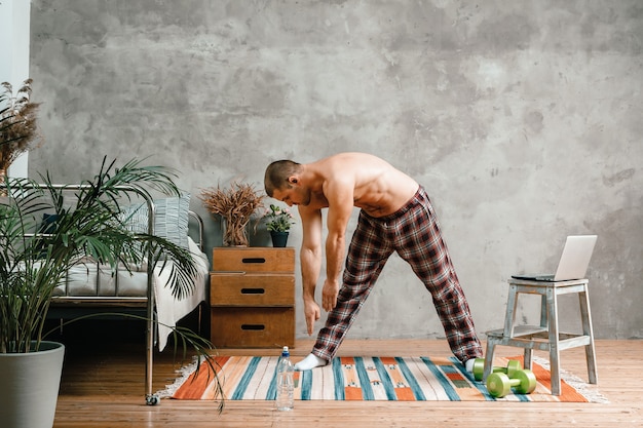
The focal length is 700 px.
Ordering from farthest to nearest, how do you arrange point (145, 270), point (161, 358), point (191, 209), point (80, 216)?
1. point (191, 209)
2. point (161, 358)
3. point (145, 270)
4. point (80, 216)

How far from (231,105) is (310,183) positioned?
178cm

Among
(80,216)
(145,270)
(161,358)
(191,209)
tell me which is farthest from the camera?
(191,209)

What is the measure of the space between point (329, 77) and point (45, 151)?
208 centimetres

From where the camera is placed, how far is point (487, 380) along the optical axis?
10.5 feet

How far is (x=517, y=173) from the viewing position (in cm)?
499

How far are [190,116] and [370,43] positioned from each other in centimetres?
139

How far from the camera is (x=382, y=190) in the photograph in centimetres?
354

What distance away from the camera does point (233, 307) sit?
4.43m

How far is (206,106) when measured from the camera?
4980mm

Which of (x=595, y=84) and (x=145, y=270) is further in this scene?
(x=595, y=84)

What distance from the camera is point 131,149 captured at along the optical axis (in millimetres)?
4957

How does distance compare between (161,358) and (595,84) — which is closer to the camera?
(161,358)

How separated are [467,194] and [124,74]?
102 inches

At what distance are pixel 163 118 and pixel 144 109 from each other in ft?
0.50

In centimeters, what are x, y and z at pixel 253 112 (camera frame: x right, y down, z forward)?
(-49, -73, 498)

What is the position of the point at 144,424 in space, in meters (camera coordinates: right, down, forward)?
(-0.70, 0.83, 2.74)

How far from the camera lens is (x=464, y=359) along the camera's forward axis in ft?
12.2

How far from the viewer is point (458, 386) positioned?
338 cm

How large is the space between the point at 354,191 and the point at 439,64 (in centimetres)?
191

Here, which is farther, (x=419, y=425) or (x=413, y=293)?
(x=413, y=293)

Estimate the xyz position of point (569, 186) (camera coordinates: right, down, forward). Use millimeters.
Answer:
(1785, -200, 5004)

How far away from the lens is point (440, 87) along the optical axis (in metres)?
5.00
